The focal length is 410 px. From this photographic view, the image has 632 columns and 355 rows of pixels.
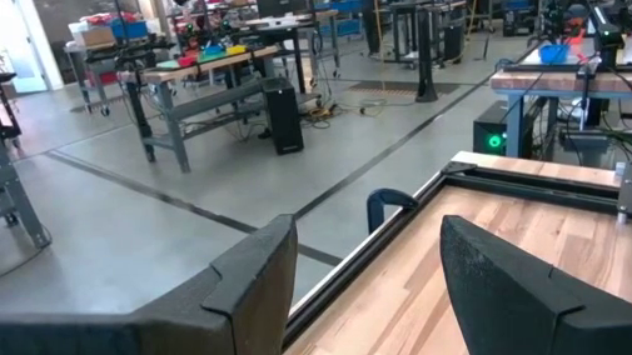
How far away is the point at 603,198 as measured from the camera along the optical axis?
27.05 inches

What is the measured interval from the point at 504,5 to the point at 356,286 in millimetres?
6450

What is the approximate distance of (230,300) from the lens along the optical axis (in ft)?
0.21

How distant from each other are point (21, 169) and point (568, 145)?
4.97 meters

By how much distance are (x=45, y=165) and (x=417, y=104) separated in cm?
401.7

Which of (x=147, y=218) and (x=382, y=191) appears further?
(x=147, y=218)

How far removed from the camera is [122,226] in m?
2.86

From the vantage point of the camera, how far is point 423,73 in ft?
15.05

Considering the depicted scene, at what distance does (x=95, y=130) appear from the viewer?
17.129ft

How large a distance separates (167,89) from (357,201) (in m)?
1.87

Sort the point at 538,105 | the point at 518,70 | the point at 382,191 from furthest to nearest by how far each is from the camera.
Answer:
the point at 538,105 > the point at 518,70 > the point at 382,191

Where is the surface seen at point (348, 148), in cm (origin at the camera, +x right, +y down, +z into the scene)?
(29.2, -26.1, 358.0)

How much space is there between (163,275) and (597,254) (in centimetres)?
214.8

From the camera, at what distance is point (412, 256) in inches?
25.37

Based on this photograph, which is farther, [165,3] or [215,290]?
[165,3]

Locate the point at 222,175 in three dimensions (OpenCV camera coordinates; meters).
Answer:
(-0.777, -0.018, 3.424)

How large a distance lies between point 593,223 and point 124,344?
776mm

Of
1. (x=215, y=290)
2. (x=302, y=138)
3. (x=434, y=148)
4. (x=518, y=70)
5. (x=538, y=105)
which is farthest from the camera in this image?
(x=302, y=138)

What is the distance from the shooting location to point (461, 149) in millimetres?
3188

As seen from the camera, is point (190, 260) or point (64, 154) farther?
point (64, 154)

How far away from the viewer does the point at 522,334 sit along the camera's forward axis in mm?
68

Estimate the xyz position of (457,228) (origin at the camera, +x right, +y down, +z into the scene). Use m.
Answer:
(0.033, 0.012, 0.094)

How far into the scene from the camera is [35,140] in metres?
5.07
